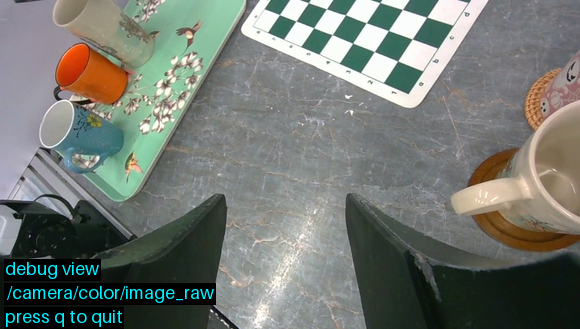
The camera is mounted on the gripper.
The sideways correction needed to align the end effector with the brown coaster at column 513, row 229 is 9 inches right.
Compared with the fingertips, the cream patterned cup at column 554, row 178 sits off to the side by 11 inches right.
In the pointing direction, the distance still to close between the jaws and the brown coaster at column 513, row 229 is 2 inches.
